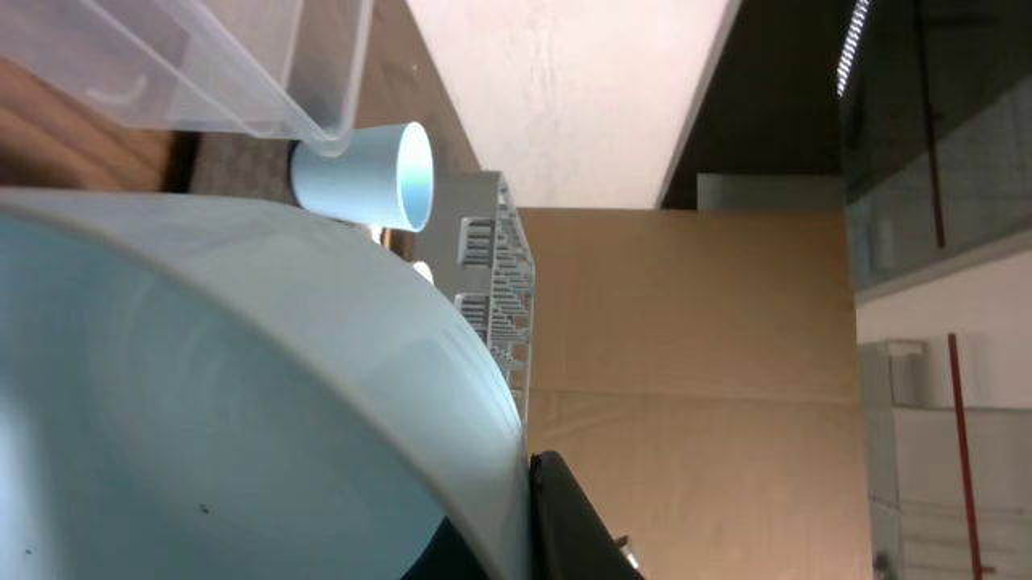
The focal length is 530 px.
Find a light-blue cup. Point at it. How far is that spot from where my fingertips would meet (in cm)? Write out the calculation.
Where the fingertips would meet: pixel (514, 476), depth ≈ 9.5 cm
Light-blue cup: pixel (366, 186), depth ≈ 34.6 cm
Forward = object depth - fingertip depth = 34.6 - 9.5 = 25.1 cm
Right of the fingertips ≈ -10.0 cm
Down from the fingertips ≈ -10.3 cm
Straight-line distance = sqrt(forward^2 + right^2 + down^2) = sqrt(25.1^2 + (-10.0)^2 + (-10.3)^2) = 28.9 cm
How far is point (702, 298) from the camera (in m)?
1.121
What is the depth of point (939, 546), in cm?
272.2
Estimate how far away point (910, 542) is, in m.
2.759
